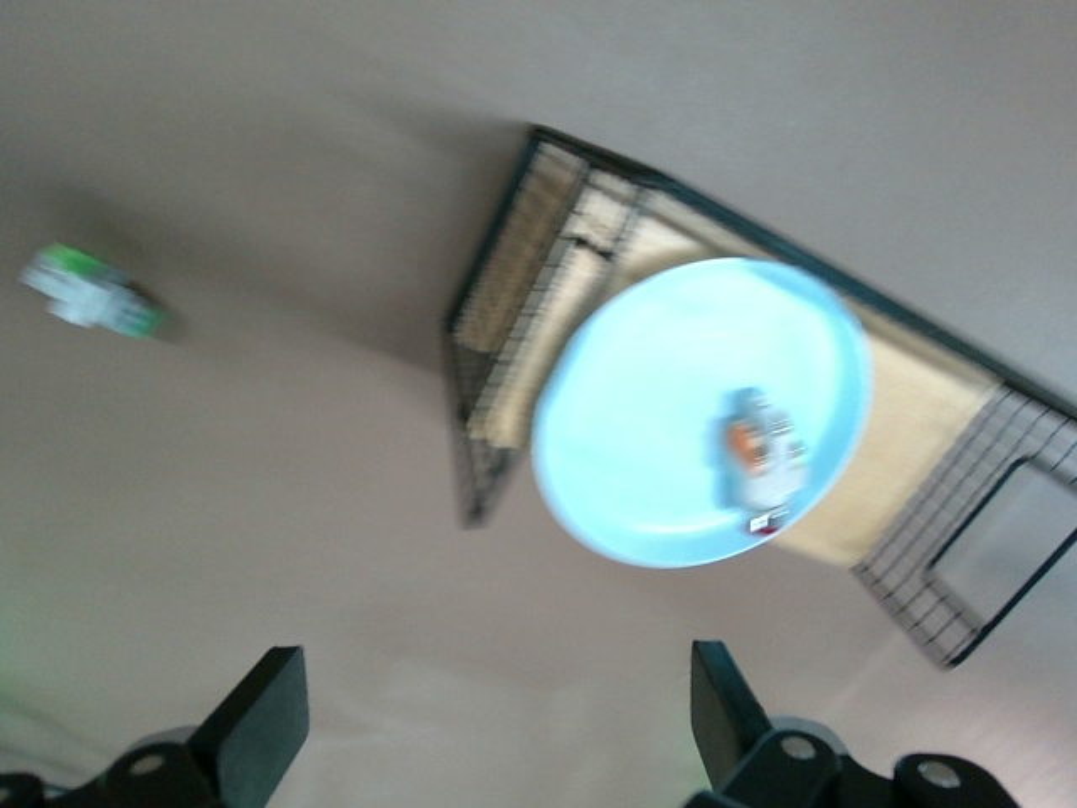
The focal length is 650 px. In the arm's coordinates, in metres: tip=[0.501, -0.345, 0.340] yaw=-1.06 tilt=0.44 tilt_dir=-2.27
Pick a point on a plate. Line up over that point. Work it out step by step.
Plate: at (640, 423)
Going straight down, the gripper lands at: (448, 271)
Error right in the image ≈ 0.093 m
Error up in the image ≈ -0.042 m
Image right, in the arm's axes = (cos(yaw), sin(yaw)) = (cos(-1.06), sin(-1.06)) = (0.489, -0.872)
Image up, in the arm's axes = (-sin(yaw), cos(yaw)) = (0.872, 0.489)
Move = error right × image right + error up × image up = 0.093 × (0.489, -0.872) + (-0.042) × (0.872, 0.489) = (0.009, -0.102) m
Target = tip + move = (0.501, -0.345) + (0.009, -0.102) = (0.510, -0.447) m
Length of the move = √(0.009² + (-0.102)²) = 0.102 m
Lined up before the move (within 0.02 m)? 0.102 ≥ 0.02, so no
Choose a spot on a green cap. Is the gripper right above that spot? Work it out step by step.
Green cap: at (95, 295)
Going straight down, the gripper lands at: (448, 271)
Error right in the image ≈ -0.220 m
Error up in the image ≈ 0.010 m (measured in the arm's xy plane; from this camera angle, the point appears below the landing spot)
Image right, in the arm's axes = (cos(yaw), sin(yaw)) = (cos(-1.06), sin(-1.06)) = (0.489, -0.872)
Image up, in the arm's axes = (-sin(yaw), cos(yaw)) = (0.872, 0.489)
Move = error right × image right + error up × image up = -0.220 × (0.489, -0.872) + 0.010 × (0.872, 0.489) = (-0.099, 0.197) m
Target = tip + move = (0.501, -0.345) + (-0.099, 0.197) = (0.402, -0.148) m
Length of the move = √((-0.099)² + 0.197²) = 0.220 m
Lined up (within 0.02 m)? 0.220 ≥ 0.02, so no
